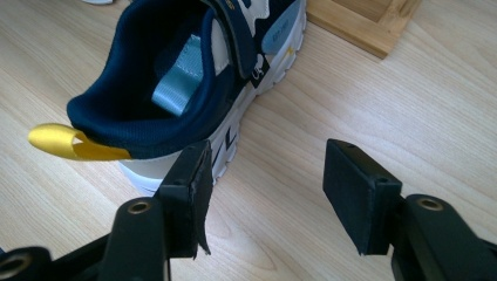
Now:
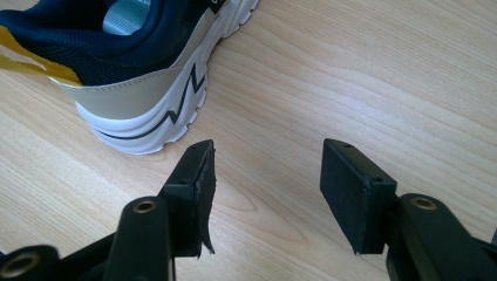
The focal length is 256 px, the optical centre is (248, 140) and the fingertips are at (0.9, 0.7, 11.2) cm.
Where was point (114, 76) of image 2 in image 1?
[160, 152]
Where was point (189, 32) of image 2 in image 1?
[230, 105]
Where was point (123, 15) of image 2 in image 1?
[174, 87]
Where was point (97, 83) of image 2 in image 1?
[145, 157]
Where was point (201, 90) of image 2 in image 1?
[232, 146]
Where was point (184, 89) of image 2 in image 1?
[218, 149]
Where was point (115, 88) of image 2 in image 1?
[160, 160]
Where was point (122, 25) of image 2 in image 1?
[173, 97]
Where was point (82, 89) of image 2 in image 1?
[131, 161]
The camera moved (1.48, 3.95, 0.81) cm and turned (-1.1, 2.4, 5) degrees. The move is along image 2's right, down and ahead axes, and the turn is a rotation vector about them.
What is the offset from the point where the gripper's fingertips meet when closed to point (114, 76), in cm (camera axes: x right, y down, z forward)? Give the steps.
In image 1: (160, 152)
Lens distortion: small
Corrected for the turn = (160, 152) rotated by (1.1, -2.4, -5) degrees = (149, 155)
Parallax in y = 155 - 76 = 79 px
Pixels from centre = 155 - 140 = 15 px
Depth = (focal length * move down - pixels from centre * move ahead) / parallax = (256 * 3.95 - 15 * 0.81) / 79 = (1011.2 - 12.15) / 79 = 999.05 / 79 = 12.6 cm
Right of the camera = (x - centre x) * depth / focal length = (114 - 248) * 12.6 / 256 = -6.6 cm
Down from the camera = (y - centre y) * depth / focal length = (76 - 140) * 12.6 / 256 = -3.1 cm
From the fingertips = (right, down, depth) - fingertips = (-6.6, -3.1, 12.6) - (0.9, 0.7, 11.2) = (-7.5, -3.8, 1.4) cm
Between the fingers? no
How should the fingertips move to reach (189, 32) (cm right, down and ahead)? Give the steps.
In image 1: (230, 105)
Lens distortion: small
Corrected for the turn = (230, 105) rotated by (1.1, -2.4, -5) degrees = (216, 102)
Parallax in y = 102 - 32 = 70 px
Pixels from centre = 102 - 140 = -38 px
Depth = (focal length * move down - pixels from centre * move ahead) / parallax = (256 * 3.95 - (-38) * 0.81) / 70 = (1011.2 - (-30.78)) / 70 = 1041.98 / 70 = 14.9 cm
Right of the camera = (x - centre x) * depth / focal length = (189 - 248) * 14.9 / 256 = -3.4 cm
Down from the camera = (y - centre y) * depth / focal length = (32 - 140) * 14.9 / 256 = -6.3 cm
From the fingertips = (right, down, depth) - fingertips = (-3.4, -6.3, 14.9) - (0.9, 0.7, 11.2) = (-4.3, -7.0, 3.7) cm
Between the fingers? no
